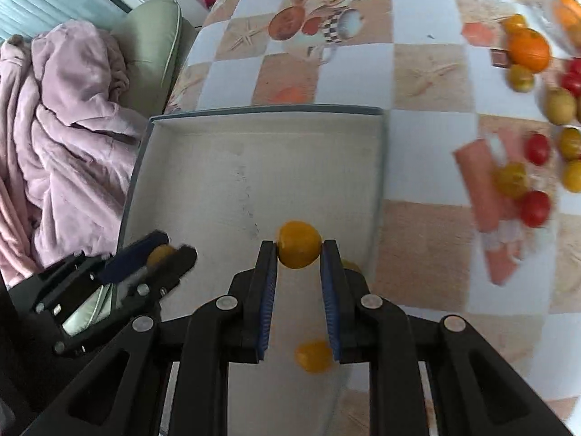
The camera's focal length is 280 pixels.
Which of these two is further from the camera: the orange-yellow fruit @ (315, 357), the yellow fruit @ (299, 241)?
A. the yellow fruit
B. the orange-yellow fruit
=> B
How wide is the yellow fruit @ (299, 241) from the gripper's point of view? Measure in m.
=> 0.019 m
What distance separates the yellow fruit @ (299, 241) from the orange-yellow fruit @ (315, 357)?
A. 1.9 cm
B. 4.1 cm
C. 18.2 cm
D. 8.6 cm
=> D
